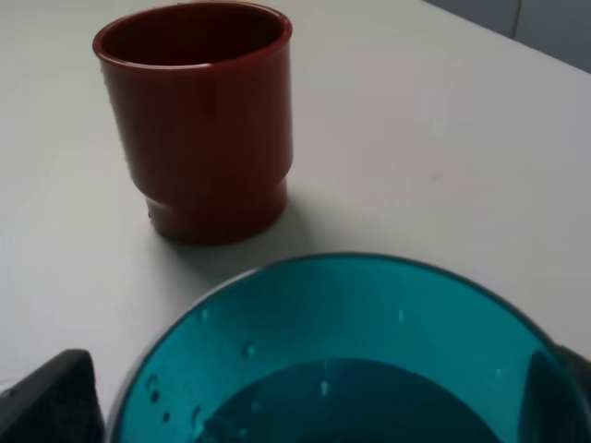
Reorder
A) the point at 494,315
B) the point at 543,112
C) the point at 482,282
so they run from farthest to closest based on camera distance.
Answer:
the point at 543,112 > the point at 482,282 > the point at 494,315

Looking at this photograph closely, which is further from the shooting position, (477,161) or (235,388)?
(477,161)

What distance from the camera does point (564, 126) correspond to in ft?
1.127

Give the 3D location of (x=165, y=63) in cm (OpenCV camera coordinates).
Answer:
(-6.1, -7.4, 26.2)

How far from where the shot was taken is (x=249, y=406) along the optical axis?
0.406 feet

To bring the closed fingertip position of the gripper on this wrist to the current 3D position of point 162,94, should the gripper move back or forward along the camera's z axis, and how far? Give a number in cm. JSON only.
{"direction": "forward", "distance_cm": 8.9}

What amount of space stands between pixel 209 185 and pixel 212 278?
4.2 cm

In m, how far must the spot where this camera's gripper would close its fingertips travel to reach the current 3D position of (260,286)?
0.021

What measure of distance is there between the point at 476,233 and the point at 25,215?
22.8 centimetres

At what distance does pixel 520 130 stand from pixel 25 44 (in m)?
0.408

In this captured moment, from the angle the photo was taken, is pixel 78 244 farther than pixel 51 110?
No

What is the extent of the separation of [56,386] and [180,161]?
0.143 metres

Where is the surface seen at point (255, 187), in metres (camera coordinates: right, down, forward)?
(-0.019, -0.016, 0.252)

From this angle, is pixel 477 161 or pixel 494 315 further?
pixel 477 161

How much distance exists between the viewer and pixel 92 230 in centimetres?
28.1

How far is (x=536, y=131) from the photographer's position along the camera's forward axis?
1.119 feet

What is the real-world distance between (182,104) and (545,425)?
0.527ft

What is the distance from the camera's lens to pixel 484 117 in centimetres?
35.8

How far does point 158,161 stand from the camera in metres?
0.233

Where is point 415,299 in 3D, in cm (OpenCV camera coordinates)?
(2.4, 1.6, 11.5)

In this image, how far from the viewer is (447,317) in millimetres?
114

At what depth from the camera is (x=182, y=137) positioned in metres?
0.222

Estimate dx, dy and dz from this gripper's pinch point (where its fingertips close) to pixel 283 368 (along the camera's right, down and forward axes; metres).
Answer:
(-0.006, 0.003, 0.006)

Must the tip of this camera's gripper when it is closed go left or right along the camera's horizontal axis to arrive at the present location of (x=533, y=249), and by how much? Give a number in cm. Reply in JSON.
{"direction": "right", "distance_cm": 10.6}

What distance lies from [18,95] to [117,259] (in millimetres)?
217

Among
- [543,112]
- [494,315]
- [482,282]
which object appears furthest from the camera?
[543,112]

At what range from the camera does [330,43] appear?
0.464m
